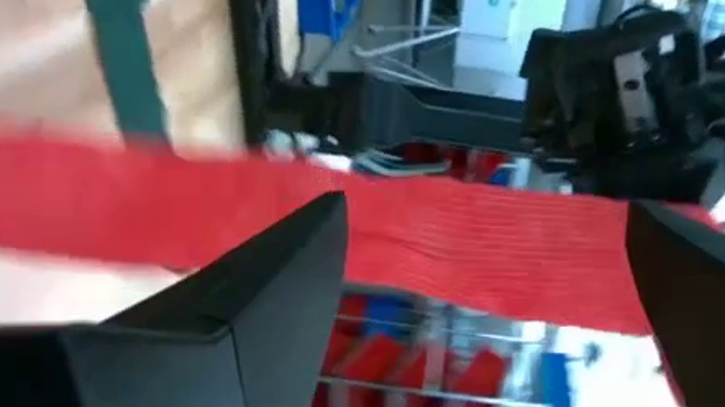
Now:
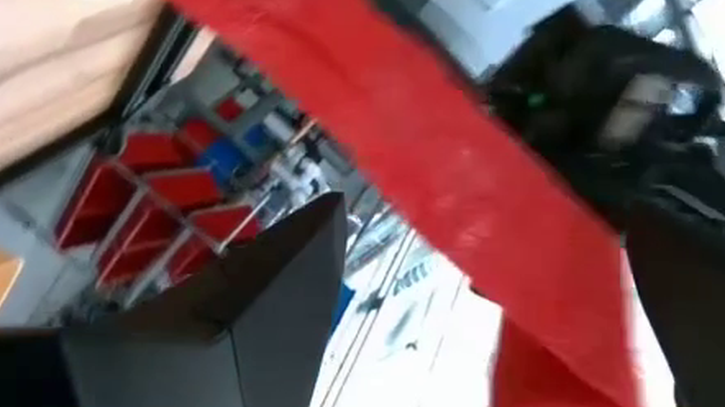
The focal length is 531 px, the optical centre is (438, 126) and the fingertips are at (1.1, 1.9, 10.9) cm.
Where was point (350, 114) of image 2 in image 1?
[407, 263]
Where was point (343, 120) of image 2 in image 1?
[406, 270]
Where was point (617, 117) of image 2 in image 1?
[627, 99]
